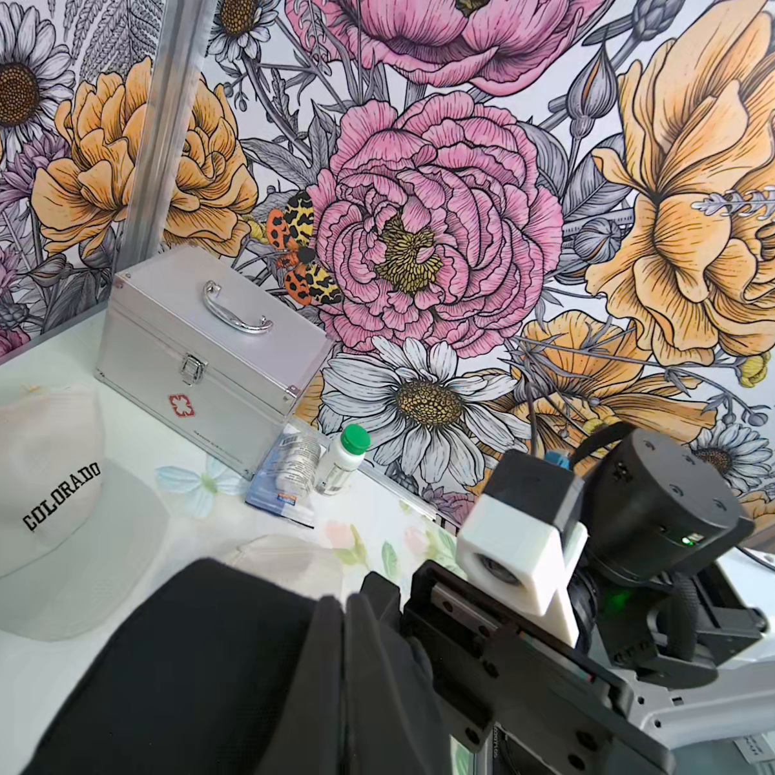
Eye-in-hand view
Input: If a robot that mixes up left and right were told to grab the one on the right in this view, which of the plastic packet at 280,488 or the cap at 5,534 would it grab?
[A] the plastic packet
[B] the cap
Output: [B] the cap
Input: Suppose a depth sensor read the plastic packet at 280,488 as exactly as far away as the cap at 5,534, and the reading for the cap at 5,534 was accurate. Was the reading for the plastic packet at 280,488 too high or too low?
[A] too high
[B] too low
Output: [B] too low
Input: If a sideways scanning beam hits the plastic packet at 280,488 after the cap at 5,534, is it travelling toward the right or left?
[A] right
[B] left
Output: [A] right
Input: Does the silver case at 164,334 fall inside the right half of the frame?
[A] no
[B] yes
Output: [A] no
